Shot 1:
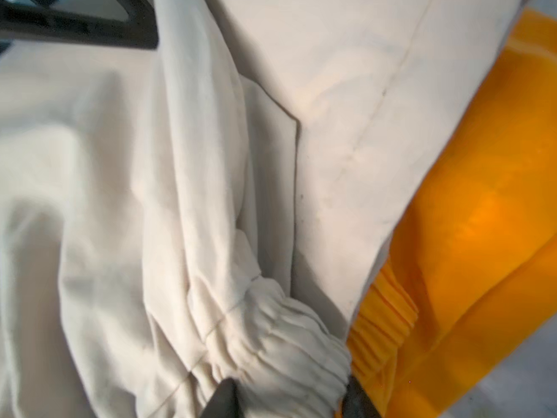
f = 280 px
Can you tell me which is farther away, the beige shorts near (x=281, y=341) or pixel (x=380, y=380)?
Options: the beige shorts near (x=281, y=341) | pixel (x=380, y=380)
pixel (x=380, y=380)
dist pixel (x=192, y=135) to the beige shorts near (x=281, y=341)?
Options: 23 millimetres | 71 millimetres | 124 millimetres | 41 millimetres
71 millimetres
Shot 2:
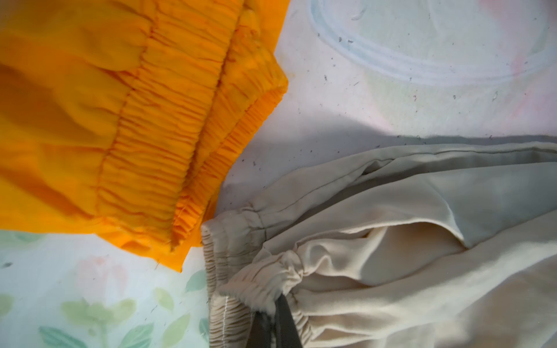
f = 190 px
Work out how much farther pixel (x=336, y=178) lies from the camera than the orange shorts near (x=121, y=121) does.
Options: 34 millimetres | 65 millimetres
65 millimetres
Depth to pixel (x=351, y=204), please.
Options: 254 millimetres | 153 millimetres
153 millimetres
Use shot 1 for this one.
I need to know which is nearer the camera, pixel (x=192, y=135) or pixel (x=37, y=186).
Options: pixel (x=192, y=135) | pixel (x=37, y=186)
pixel (x=192, y=135)
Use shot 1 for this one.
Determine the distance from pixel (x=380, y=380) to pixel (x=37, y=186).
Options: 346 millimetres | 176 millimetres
176 millimetres
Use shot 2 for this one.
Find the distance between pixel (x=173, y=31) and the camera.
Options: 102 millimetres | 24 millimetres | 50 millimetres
102 millimetres
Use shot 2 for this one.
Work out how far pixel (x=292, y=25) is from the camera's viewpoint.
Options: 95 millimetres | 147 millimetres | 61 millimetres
147 millimetres
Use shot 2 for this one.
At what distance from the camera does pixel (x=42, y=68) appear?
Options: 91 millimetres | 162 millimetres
91 millimetres
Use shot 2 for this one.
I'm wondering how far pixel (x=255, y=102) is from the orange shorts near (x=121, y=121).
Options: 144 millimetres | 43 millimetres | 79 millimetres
79 millimetres
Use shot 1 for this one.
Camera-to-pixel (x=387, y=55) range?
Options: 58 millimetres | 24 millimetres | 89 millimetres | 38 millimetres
89 millimetres
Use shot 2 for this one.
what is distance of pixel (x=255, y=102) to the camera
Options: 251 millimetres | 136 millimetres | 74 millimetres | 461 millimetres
136 millimetres
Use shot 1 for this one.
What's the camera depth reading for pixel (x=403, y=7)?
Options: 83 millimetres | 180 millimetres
83 millimetres
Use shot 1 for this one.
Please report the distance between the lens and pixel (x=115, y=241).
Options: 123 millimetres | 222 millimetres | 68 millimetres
123 millimetres
